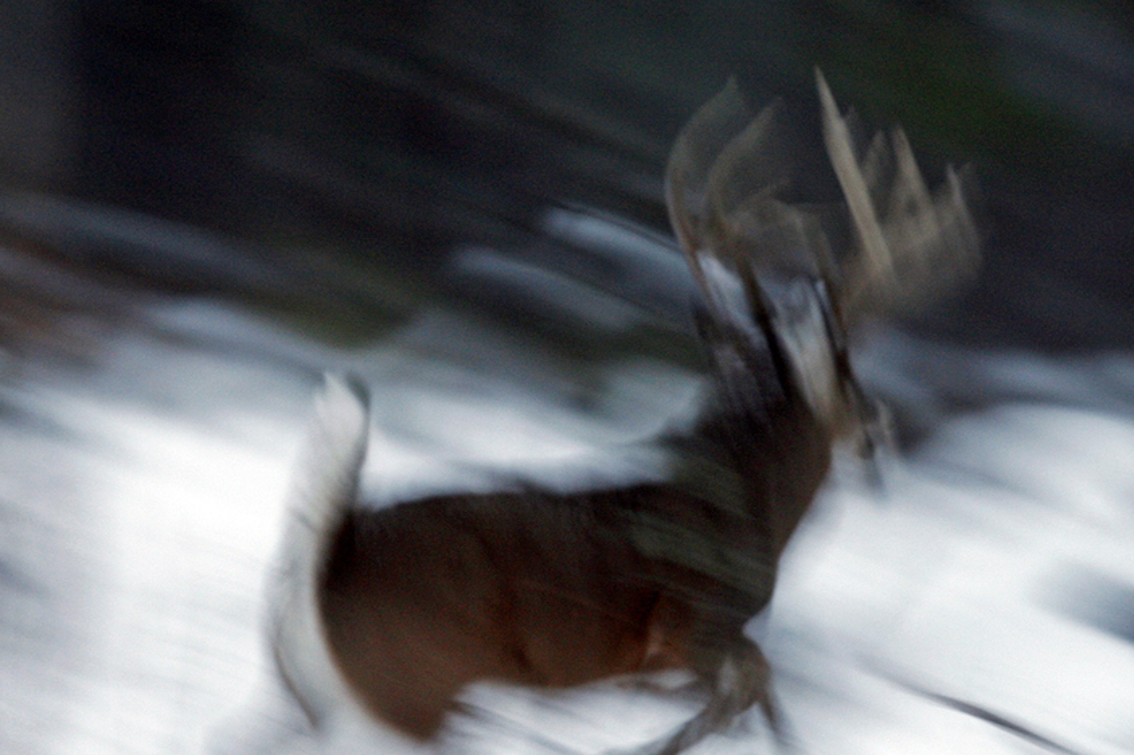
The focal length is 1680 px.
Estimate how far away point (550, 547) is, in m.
3.627
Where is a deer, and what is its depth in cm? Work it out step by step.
Pixel: (649, 531)
Edge pixels: (317, 724), (958, 180)
Span in pixels = sqrt((958 - 317)^2 + (724 - 180)^2) = 841 px
Real span ≈ 183.0 cm
Distance = focal length * real span / span in pixels = 1680 * 183.0 / 841 = 365.6 cm
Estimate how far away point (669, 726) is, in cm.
369.8
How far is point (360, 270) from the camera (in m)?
3.920
